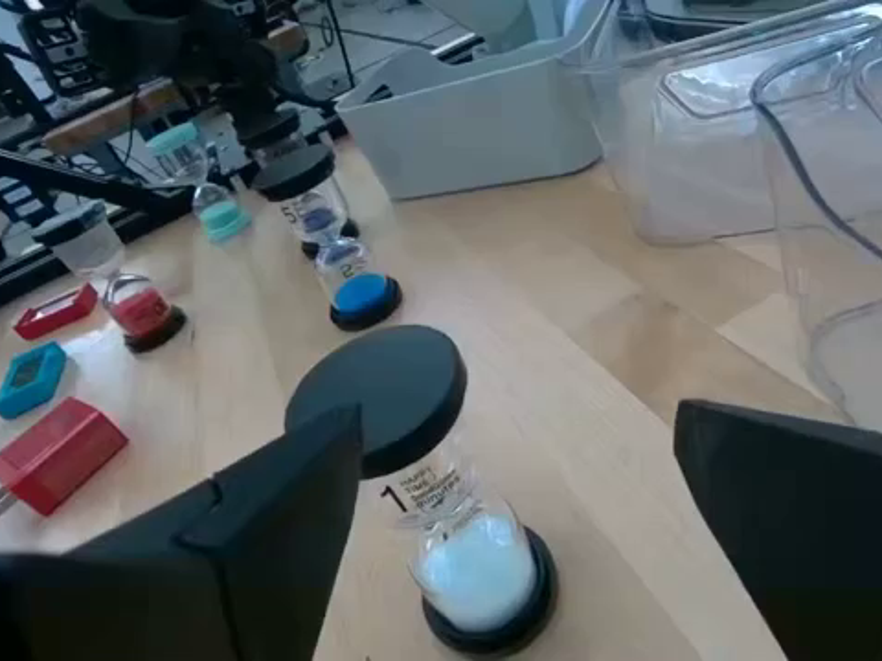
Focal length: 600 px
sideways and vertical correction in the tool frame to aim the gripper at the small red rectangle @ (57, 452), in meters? left: 0.231 m, then down: 0.118 m
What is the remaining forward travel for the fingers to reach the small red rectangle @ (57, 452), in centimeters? 17.8 cm
